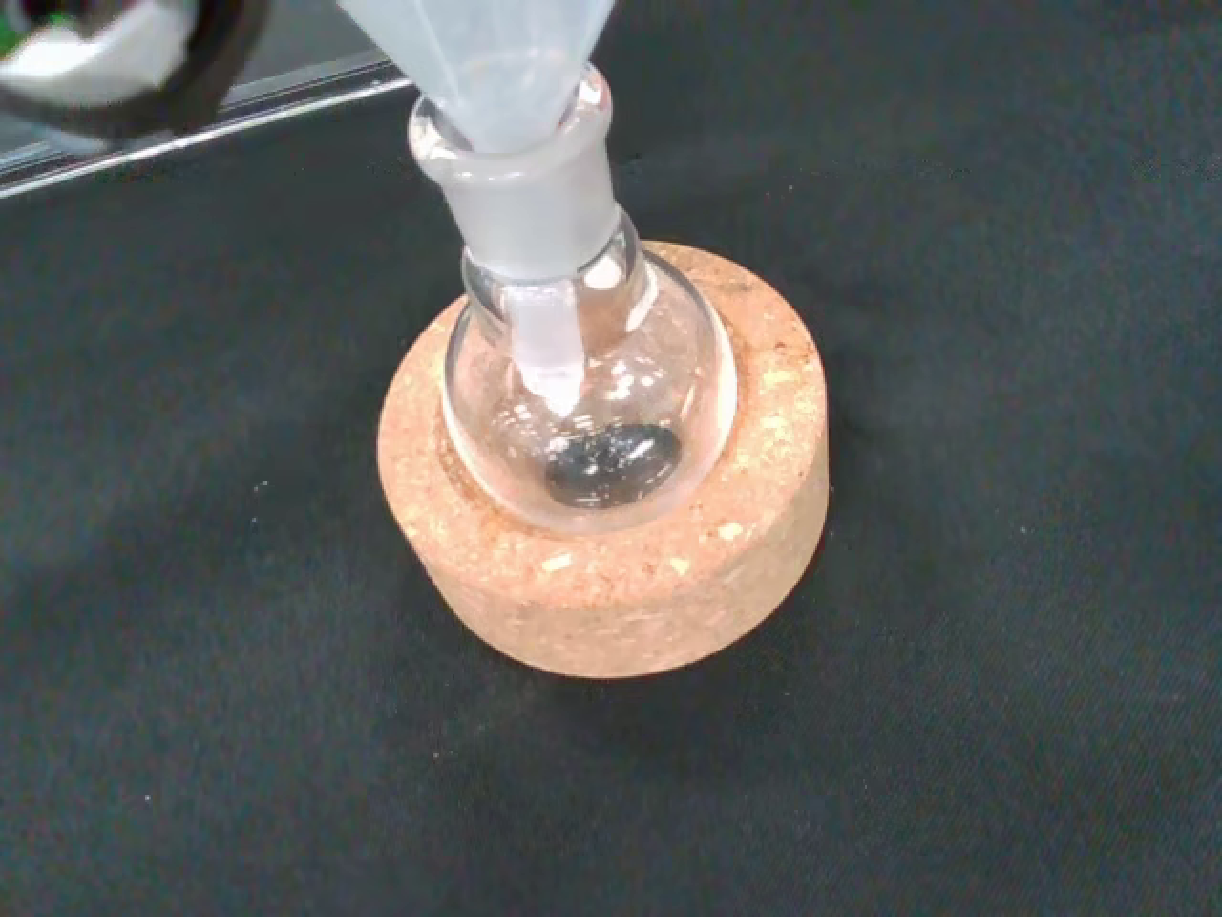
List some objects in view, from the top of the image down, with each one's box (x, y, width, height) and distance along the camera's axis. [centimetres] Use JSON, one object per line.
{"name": "translucent plastic funnel", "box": [340, 0, 273, 153], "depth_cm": 13.3}
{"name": "round-bottom glass flask", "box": [412, 69, 325, 466], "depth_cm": 17.9}
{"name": "cork ring stand", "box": [378, 245, 451, 433], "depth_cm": 17.9}

